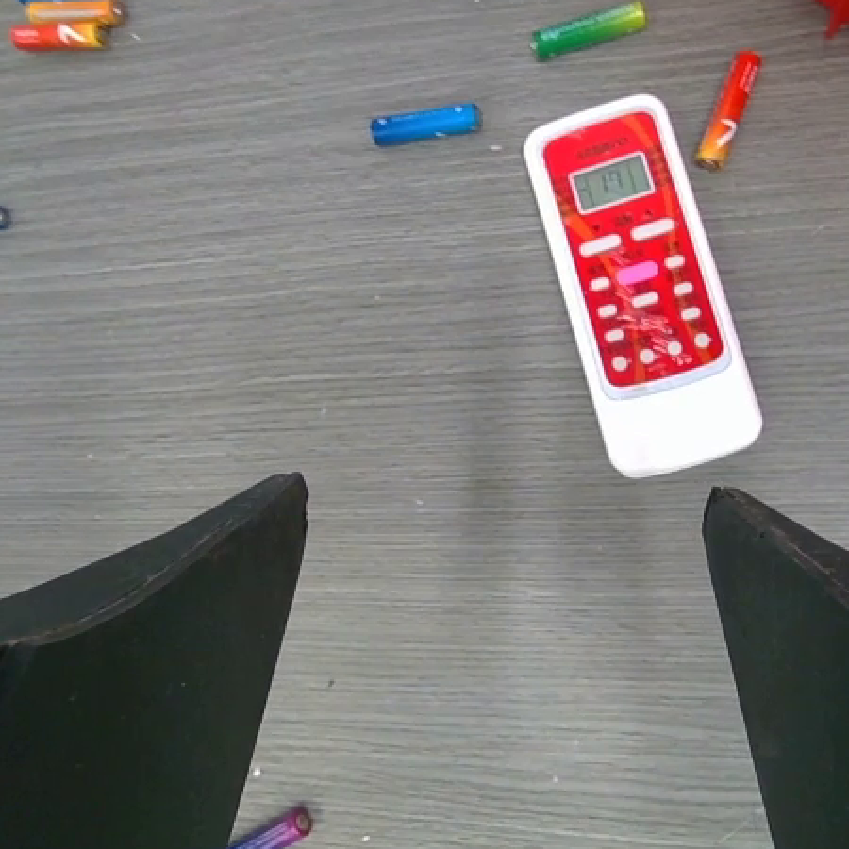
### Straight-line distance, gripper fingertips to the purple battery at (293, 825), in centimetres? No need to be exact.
Approximately 20 centimetres

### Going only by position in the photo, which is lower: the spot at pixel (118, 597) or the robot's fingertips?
The spot at pixel (118, 597)

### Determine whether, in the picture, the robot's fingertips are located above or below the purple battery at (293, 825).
Above

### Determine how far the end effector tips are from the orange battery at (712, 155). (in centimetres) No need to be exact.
Approximately 17 centimetres

